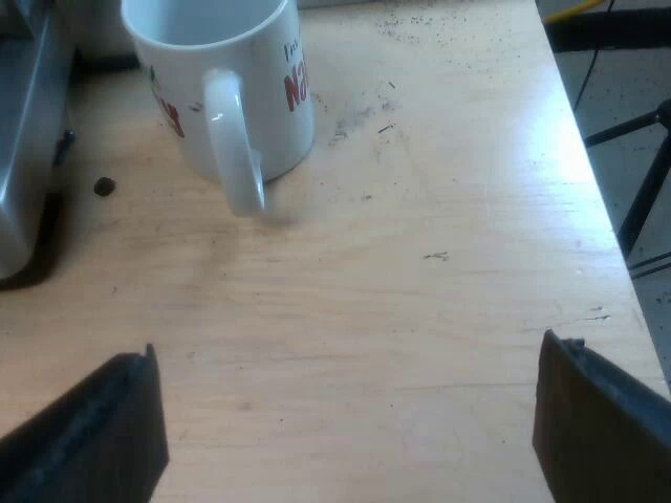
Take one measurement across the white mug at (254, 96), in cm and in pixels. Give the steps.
True span ≈ 7.6 cm
Edges: (162, 111), (307, 89)
Span in the image = √((307 − 162)² + (111 − 89)²) = 147 px
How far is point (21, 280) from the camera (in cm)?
33.7
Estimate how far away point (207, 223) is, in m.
0.349
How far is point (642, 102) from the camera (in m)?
1.331
